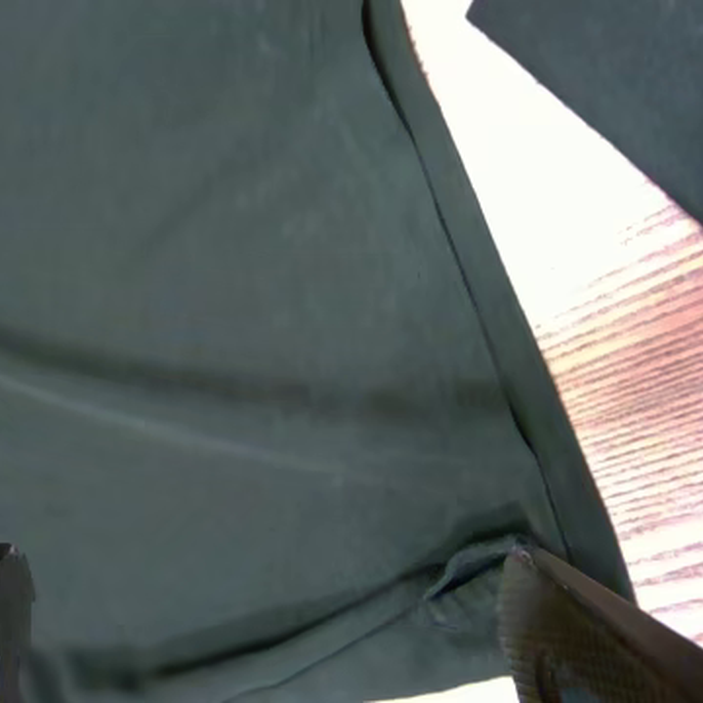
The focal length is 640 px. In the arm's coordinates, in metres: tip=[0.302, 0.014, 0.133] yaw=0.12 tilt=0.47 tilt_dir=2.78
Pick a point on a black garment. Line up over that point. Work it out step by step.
Black garment: at (120, 338)
Where the gripper would land: (432, 368)
Gap right in the image ≈ -0.136 m
Gap up in the image ≈ -0.002 m
Image right, in the arm's axes = (cos(yaw), sin(yaw)) = (cos(0.12), sin(0.12)) = (0.993, 0.120)
Image up, in the arm's axes = (-sin(yaw), cos(yaw)) = (-0.120, 0.993)
Move = gap right × image right + gap up × image up = -0.136 × (0.993, 0.120) + (-0.002) × (-0.120, 0.993) = (-0.135, -0.018) m
Target = tip + move = (0.302, 0.014) + (-0.135, -0.018) = (0.167, -0.004) m
Distance to move = √((-0.135)² + (-0.018)²) = 0.136 m
Lined up before moving (within 0.02 m)? 0.136 ≥ 0.02, so no
